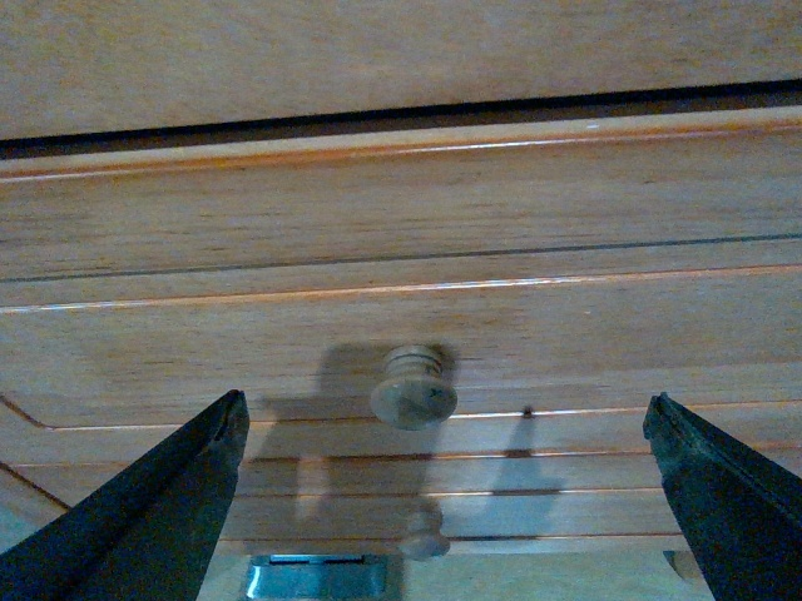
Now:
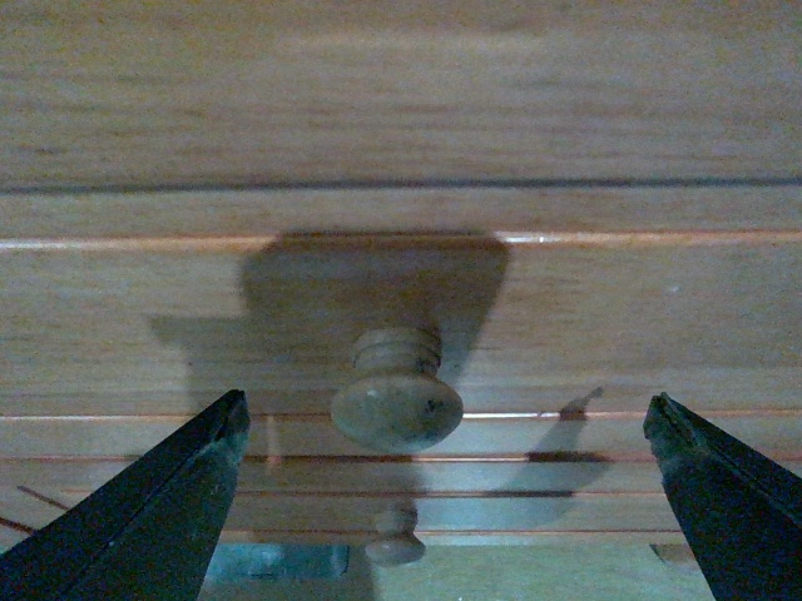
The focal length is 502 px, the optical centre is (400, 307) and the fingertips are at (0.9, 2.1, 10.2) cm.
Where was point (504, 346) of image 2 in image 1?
[485, 357]
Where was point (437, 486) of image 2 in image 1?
[460, 482]
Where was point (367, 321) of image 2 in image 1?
[392, 342]
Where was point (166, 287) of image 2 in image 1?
[267, 323]
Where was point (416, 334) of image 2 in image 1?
[424, 350]
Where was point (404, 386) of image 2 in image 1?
[415, 380]
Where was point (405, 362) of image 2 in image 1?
[417, 367]
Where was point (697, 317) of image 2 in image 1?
[611, 330]
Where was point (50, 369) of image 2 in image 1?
[182, 386]
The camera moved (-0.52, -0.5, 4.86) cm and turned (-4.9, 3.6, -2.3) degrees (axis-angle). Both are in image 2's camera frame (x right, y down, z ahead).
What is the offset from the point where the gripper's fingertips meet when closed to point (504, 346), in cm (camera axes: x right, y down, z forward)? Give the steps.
In image 1: (485, 357)
Lens distortion: small
With the camera's turn undone = (485, 357) rotated by (4.9, -3.6, 2.3) degrees = (451, 316)
Parallax in x = 451 - 504 = -53 px
Pixels from centre = 451 - 400 = 51 px
Depth = (focal length · move right - pixels from centre · move ahead) / parallax = (502 · (-0.52) - 51 · 4.86) / (-53) = (-261.04 - 247.86) / (-53) = -508.9 / (-53) = 9.6 cm
Right of the camera = (x - centre x) · depth / focal length = (504 - 400) · 9.6 / 502 = 2.0 cm
Down from the camera = (y - centre y) · depth / focal length = (346 - 307) · 9.6 / 502 = 0.7 cm
From the fingertips = (right, down, depth) - fingertips = (2.0, 0.7, 9.6) - (0.9, 2.1, 10.2) = (1.1, -1.4, -0.6) cm
Is that point where the fingertips would close? maybe
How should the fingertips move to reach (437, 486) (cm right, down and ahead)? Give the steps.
In image 1: (460, 482)
Lens distortion: small
With the camera's turn undone = (460, 482) rotated by (4.9, -3.6, 2.3) degrees = (421, 436)
Parallax in y = 436 - 486 = -50 px
Pixels from centre = 436 - 307 = 129 px
Depth = (focal length · move down - pixels from centre · move ahead) / parallax = (502 · (-0.5) - 129 · 4.86) / (-50) = (-251 - 626.94) / (-50) = -877.94 / (-50) = 17.6 cm
Right of the camera = (x - centre x) · depth / focal length = (437 - 400) · 17.6 / 502 = 1.3 cm
Down from the camera = (y - centre y) · depth / focal length = (486 - 307) · 17.6 / 502 = 6.3 cm
From the fingertips = (right, down, depth) - fingertips = (1.3, 6.3, 17.6) - (0.9, 2.1, 10.2) = (0.4, 4.2, 7.4) cm
Is that point where the fingertips would close? no
